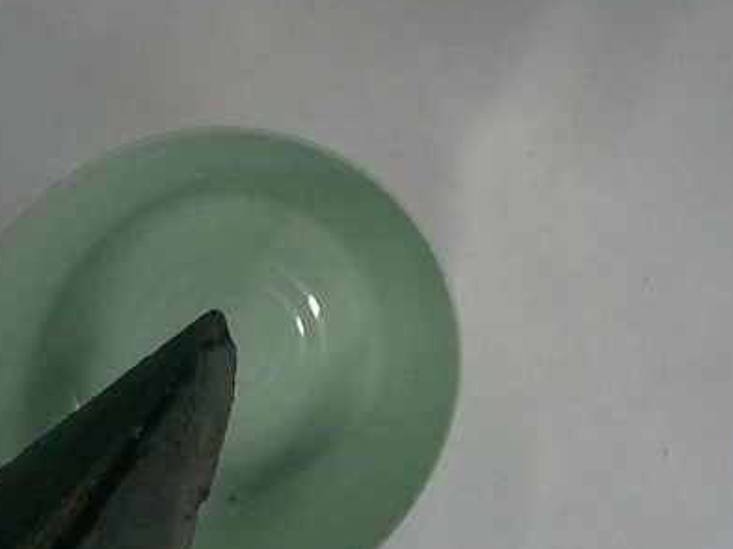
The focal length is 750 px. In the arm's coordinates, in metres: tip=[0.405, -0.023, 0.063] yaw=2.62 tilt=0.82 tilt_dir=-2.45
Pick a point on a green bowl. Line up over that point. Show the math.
Green bowl: pixel (289, 354)
Spot straight below the gripper: (344, 342)
Gap right in the picture ≈ -0.016 m
Gap up in the picture ≈ -0.004 m
Picture right, in the arm's axes = (cos(yaw), sin(yaw)) = (cos(2.62), sin(2.62)) = (-0.867, 0.498)
Picture up, in the arm's axes = (-sin(yaw), cos(yaw)) = (-0.498, -0.867)
Move = gap right * picture right + gap up * picture up = -0.016 * (-0.867, 0.498) + (-0.004) * (-0.498, -0.867) = (0.016, -0.004) m
Target = tip + move = (0.405, -0.023) + (0.016, -0.004) = (0.421, -0.027) m
Distance to move = sqrt(0.016^2 + (-0.004)^2) = 0.016 m
Lined up before the move (within 0.02 m)? 0.016 < 0.02, so yes
